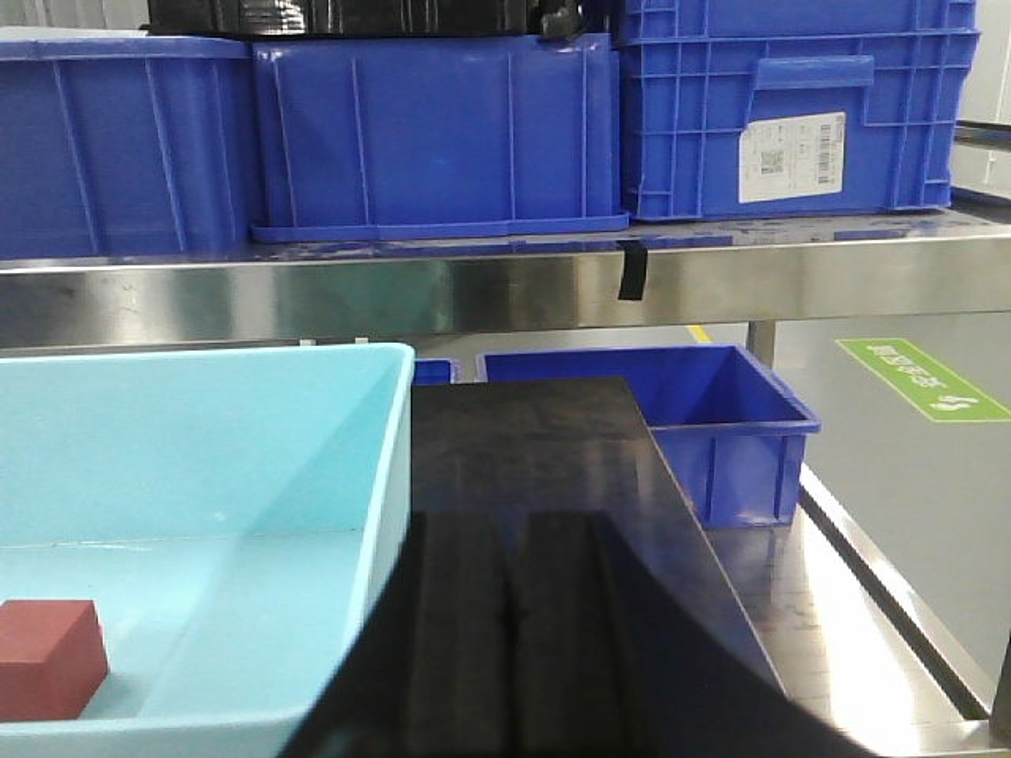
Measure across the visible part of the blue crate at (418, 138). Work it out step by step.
Actual size ≈ 32.7 cm
Edges: (262, 142), (616, 134)
Size in the image = sqrt((616 - 262)^2 + (142 - 134)^2) = 354 px
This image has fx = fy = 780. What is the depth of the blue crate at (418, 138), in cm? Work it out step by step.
Depth = focal length * actual size / size in the image = 780 * 32.7 / 354 = 72.1 cm
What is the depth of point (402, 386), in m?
0.338
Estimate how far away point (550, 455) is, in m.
0.508
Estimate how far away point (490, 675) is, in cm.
7.9
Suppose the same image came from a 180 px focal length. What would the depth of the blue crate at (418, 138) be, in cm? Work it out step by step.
Depth = focal length * actual size / size in the image = 180 * 32.7 / 354 = 16.6 cm
